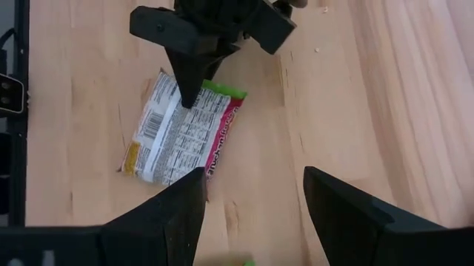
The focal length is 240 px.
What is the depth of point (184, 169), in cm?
26.9
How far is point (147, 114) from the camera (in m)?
0.274
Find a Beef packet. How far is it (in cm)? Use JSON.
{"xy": [180, 135], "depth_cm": 26.3}
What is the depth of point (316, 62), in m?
0.323
